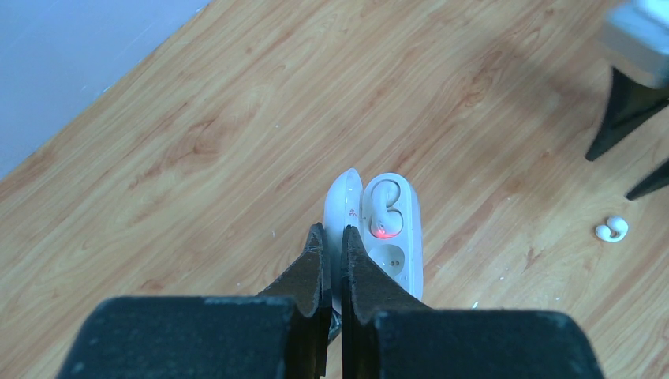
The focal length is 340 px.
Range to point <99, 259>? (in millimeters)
384 millimeters
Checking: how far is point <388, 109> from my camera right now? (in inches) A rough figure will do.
15 inches
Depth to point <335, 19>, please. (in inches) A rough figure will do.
17 inches
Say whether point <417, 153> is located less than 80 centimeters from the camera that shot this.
yes
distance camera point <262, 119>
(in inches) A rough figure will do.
16 inches
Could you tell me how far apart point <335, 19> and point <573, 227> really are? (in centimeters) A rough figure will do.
36 centimeters
